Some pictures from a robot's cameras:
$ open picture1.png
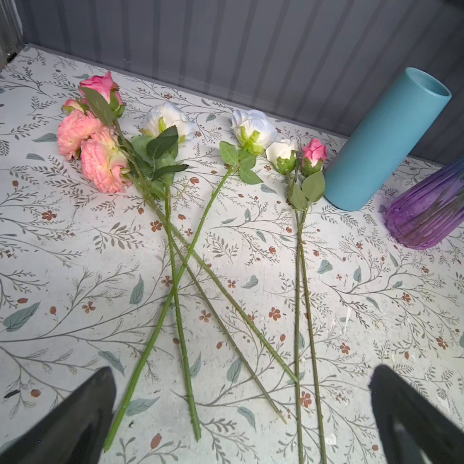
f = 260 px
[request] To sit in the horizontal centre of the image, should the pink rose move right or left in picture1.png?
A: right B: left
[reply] A: right
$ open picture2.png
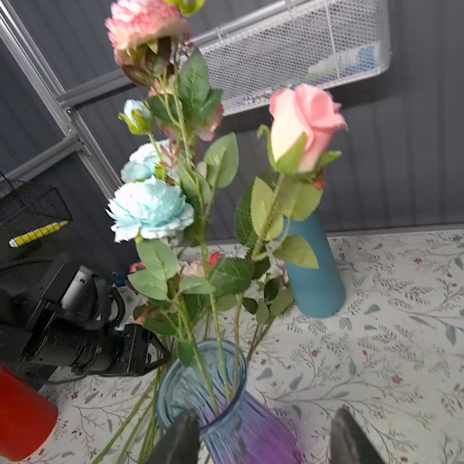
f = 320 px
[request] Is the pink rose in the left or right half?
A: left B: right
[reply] B: right
